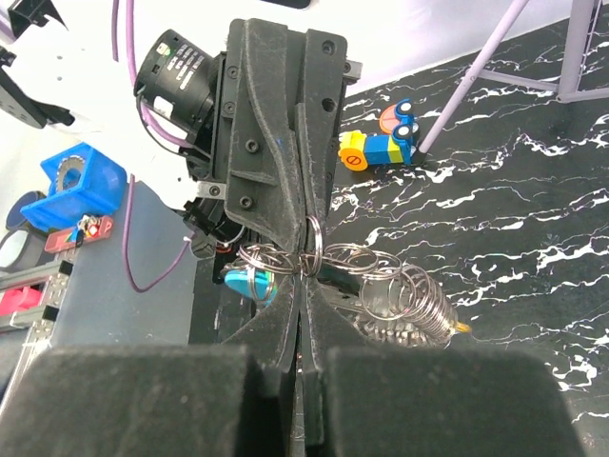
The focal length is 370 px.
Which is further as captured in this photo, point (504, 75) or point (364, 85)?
point (364, 85)

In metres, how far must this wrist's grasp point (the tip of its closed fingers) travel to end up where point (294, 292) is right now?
0.030

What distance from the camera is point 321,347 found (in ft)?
0.251

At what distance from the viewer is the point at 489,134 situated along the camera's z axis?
0.560 metres

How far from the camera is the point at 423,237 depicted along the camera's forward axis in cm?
53.0

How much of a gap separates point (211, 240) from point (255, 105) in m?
0.553

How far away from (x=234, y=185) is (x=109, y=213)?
0.820 m

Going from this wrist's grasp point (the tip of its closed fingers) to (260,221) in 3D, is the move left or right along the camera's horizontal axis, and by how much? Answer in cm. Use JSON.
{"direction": "left", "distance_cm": 2.0}

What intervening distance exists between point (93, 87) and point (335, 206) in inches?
15.20

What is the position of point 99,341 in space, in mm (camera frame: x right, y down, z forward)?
(-400, 212, 720)

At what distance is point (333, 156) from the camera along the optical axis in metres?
0.218

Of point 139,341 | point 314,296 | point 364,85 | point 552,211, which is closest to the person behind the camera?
point 314,296

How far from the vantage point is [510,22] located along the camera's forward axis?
0.398 m

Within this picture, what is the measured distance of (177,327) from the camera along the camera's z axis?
2.131ft

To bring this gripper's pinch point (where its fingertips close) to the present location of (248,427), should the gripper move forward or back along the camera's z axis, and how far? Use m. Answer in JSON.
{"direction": "back", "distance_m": 0.111}

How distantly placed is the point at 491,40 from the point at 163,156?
43.2 centimetres

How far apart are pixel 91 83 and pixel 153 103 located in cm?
12.0

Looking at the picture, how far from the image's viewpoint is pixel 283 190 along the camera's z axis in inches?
5.87

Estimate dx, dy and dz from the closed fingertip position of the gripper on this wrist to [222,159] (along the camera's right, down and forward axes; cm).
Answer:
(-4.6, -6.2, 6.7)

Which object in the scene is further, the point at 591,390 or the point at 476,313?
the point at 476,313

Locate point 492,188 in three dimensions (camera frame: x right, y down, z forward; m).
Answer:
(0.263, -0.062, 0.520)

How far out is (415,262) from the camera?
519mm

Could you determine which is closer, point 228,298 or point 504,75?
point 504,75

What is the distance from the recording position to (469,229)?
50.7cm

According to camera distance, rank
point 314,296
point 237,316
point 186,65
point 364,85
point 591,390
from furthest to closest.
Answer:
point 364,85 → point 237,316 → point 591,390 → point 186,65 → point 314,296

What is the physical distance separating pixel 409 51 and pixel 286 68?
61.5 cm

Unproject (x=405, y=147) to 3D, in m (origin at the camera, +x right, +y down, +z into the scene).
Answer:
(0.152, -0.128, 0.562)
